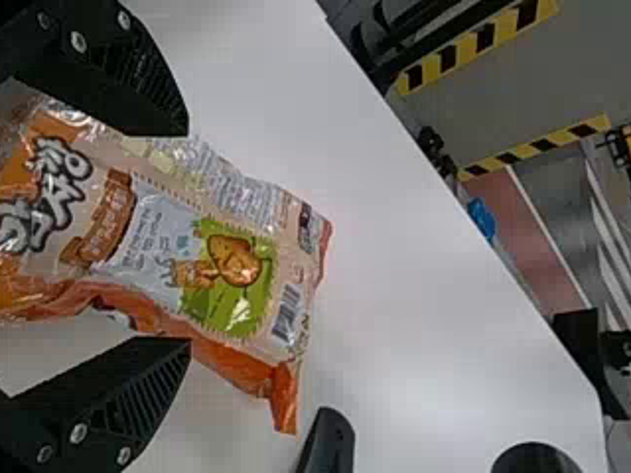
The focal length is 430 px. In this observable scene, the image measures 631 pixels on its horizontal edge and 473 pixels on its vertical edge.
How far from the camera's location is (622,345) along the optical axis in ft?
8.661

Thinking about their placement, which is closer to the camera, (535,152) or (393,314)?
(393,314)

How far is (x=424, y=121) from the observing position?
2.287 metres

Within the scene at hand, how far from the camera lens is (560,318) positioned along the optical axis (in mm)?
2877

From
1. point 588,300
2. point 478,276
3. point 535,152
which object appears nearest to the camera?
point 478,276

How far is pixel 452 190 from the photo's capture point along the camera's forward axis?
2.235 meters

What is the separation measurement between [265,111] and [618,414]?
127.72 inches

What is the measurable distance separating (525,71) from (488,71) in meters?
0.168

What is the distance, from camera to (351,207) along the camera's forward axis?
17.23 inches

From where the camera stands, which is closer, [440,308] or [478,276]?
[440,308]

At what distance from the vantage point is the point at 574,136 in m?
2.036

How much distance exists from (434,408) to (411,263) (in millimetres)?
163

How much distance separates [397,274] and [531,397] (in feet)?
1.249

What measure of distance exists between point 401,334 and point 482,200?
2382 millimetres

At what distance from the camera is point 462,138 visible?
88.96 inches

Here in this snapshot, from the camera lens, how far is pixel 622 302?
5.433 metres

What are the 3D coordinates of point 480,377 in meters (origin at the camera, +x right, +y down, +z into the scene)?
(0.216, 0.185, 0.548)

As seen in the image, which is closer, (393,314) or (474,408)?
(393,314)

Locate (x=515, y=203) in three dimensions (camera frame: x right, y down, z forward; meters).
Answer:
(1.447, -0.235, 3.000)

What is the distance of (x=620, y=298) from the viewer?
17.676ft

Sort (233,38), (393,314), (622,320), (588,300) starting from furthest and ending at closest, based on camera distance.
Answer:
(622,320), (588,300), (393,314), (233,38)

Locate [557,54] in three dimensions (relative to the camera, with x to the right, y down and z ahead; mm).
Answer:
(1080, -817, 1833)

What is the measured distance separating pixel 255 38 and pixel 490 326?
0.490 metres
